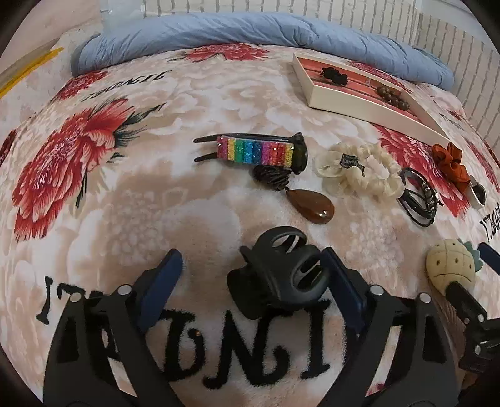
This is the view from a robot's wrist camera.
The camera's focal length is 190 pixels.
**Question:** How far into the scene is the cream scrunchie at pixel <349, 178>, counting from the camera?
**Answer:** 0.139 m

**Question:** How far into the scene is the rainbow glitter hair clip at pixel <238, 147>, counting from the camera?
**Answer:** 0.135 m

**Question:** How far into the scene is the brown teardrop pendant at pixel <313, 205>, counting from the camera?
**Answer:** 0.135 m

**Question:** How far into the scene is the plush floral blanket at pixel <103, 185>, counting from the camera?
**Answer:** 0.140 m

